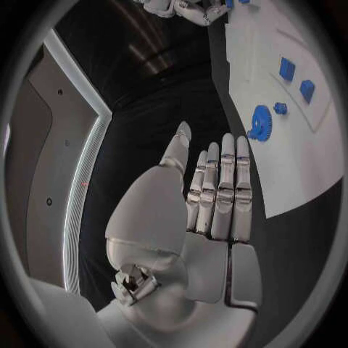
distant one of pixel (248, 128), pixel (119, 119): pixel (119, 119)
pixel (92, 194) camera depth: 105 cm
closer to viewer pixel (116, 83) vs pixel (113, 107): pixel (116, 83)
